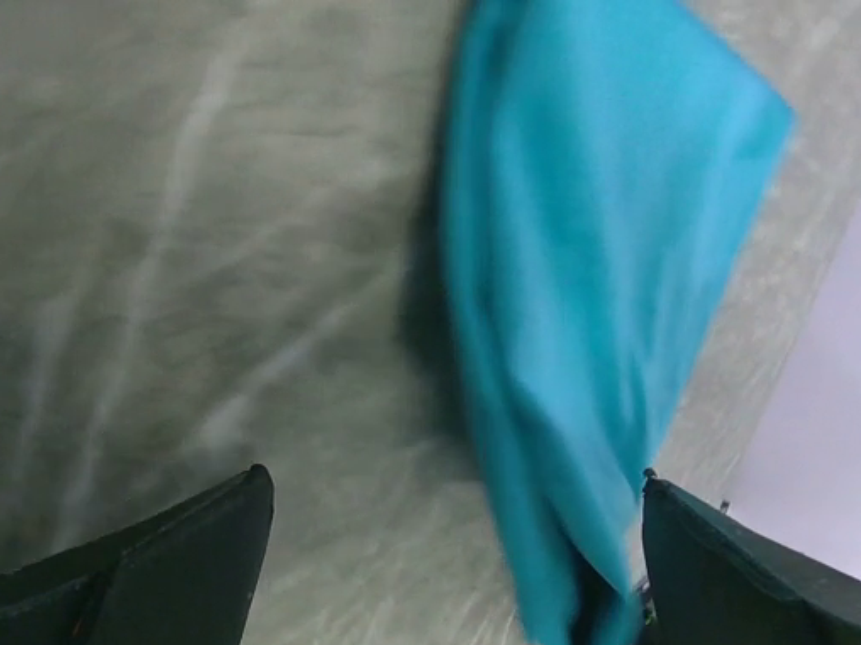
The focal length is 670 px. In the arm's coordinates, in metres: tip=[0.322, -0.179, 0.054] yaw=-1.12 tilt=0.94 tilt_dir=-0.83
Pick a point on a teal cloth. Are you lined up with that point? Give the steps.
Teal cloth: at (616, 143)
Where the gripper would land, going straight down: (323, 415)
Error right in the picture ≈ 0.107 m
Error up in the picture ≈ 0.048 m
Picture right, in the arm's axes = (cos(yaw), sin(yaw)) = (cos(-1.12), sin(-1.12)) = (0.436, -0.900)
Picture up, in the arm's axes = (-sin(yaw), cos(yaw)) = (0.900, 0.436)
Move = error right × picture right + error up × picture up = 0.107 × (0.436, -0.900) + 0.048 × (0.900, 0.436) = (0.090, -0.075) m
Goal = tip + move = (0.322, -0.179) + (0.090, -0.075) = (0.412, -0.254) m
Distance to move = √(0.090² + (-0.075)²) = 0.117 m
Lined up (within 0.02 m)? 0.117 ≥ 0.02, so no
